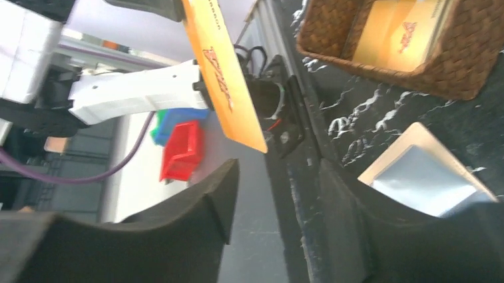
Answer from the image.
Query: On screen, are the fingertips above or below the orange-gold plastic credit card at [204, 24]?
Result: Below.
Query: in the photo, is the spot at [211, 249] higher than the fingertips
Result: No.
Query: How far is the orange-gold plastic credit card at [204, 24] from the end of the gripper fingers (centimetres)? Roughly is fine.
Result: 7 cm.
